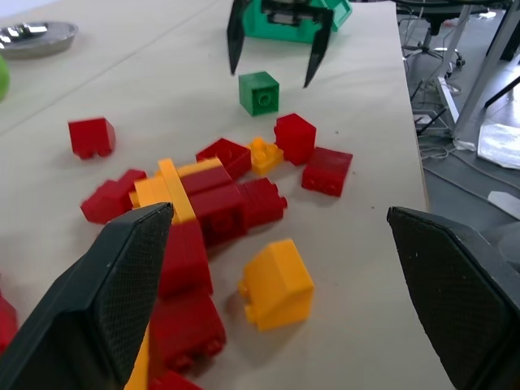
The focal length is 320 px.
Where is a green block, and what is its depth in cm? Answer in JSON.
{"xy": [258, 89], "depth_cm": 32.8}
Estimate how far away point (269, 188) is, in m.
0.221
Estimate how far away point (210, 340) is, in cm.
14.6
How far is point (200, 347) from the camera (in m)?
0.145
